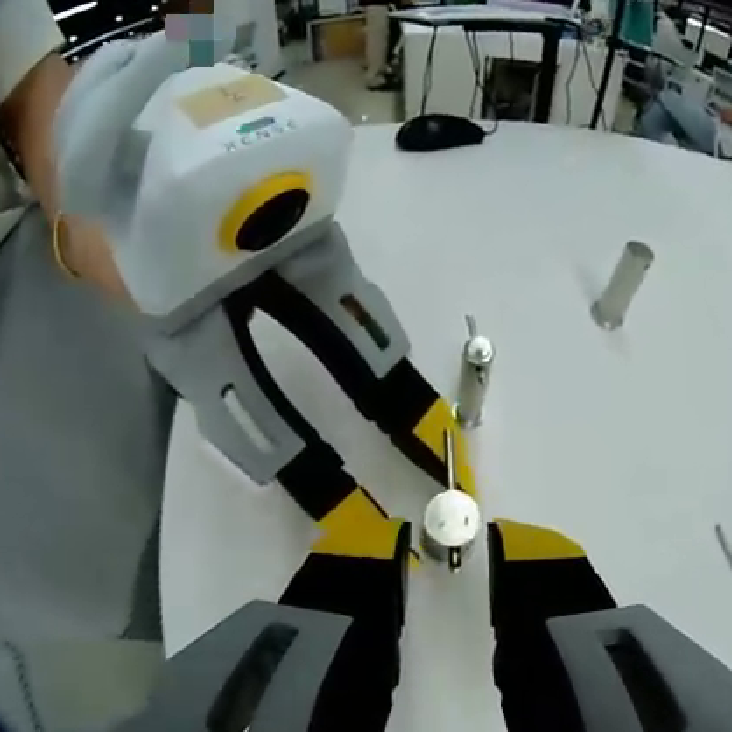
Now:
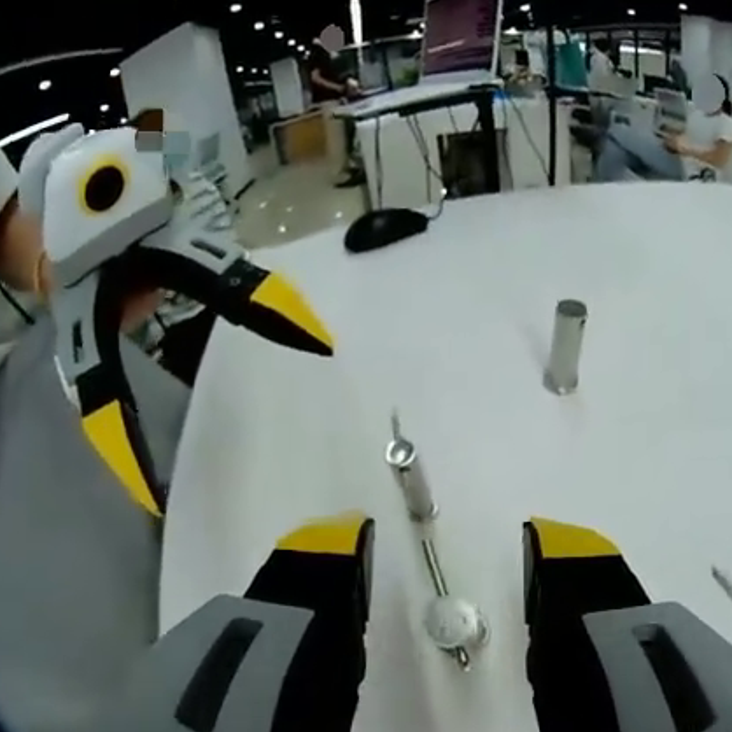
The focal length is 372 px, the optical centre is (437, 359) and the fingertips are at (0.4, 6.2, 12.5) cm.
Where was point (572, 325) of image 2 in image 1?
[637, 267]
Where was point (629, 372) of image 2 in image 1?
[668, 325]
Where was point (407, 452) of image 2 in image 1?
[485, 353]
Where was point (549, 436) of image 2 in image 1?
[590, 366]
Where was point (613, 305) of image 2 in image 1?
[665, 258]
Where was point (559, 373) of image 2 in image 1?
[608, 309]
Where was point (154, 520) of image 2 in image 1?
[165, 397]
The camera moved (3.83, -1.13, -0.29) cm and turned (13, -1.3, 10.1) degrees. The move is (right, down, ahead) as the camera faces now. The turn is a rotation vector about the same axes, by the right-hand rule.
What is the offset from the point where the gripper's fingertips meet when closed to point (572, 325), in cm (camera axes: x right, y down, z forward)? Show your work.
Same point in image 1: (637, 267)
Lens distortion: too large to triangulate
Estimated depth ~ 20.9 cm
Right of the camera ~ 8.0 cm
Down from the camera ~ -2.0 cm
Offset = (right, down, depth) - fingertips = (8.0, -2.0, 20.9) - (0.4, 6.2, 12.5) = (7.6, -8.2, 8.4) cm
Between the fingers? no
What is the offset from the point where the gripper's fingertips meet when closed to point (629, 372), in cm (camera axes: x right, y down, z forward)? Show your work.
Same point in image 1: (668, 325)
Lens distortion: too large to triangulate
Estimated depth ~ 25.2 cm
Right of the camera ~ 14.3 cm
Down from the camera ~ 1.0 cm
Offset = (right, down, depth) - fingertips = (14.3, 1.0, 25.2) - (0.4, 6.2, 12.5) = (13.9, -5.2, 12.7) cm
Between the fingers? no
